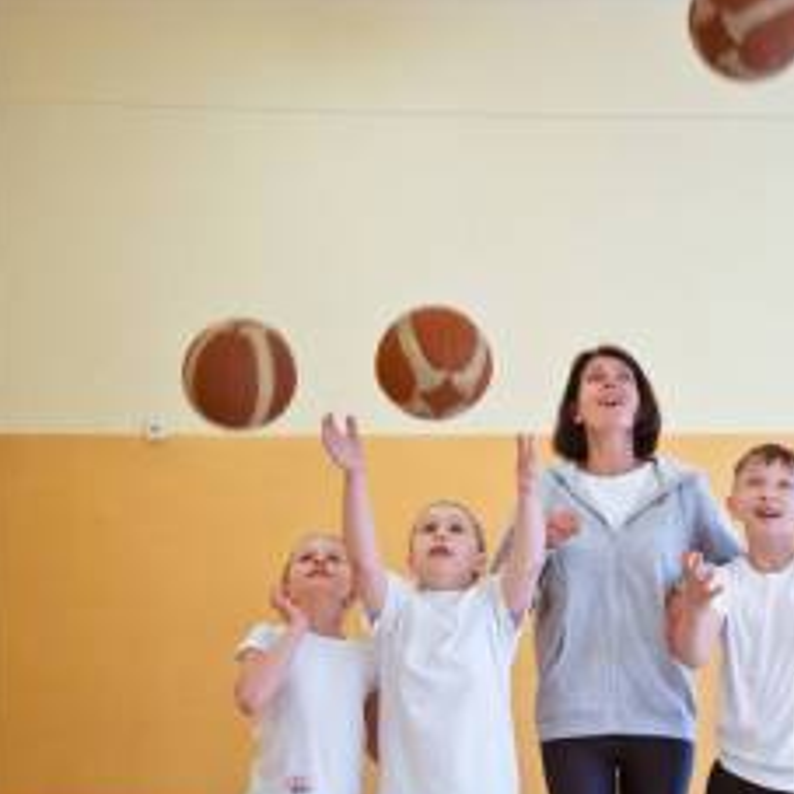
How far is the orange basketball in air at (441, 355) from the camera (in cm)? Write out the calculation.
Endpoints: (374, 362), (494, 362)
Physical size: about 24.6 cm
Size in the image = 494 - 374 = 120 px
Focal length: about 1820 px
Distance = focal length * physical size / size in the image = 1820 * 24.6 / 120 = 373.1 cm
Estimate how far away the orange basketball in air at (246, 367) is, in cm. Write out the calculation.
Endpoints: (181, 373), (298, 373)
Physical size: about 23.9 cm
Size in the image = 298 - 181 = 117 px
Distance = focal length * physical size / size in the image = 1820 * 23.9 / 117 = 371.8 cm
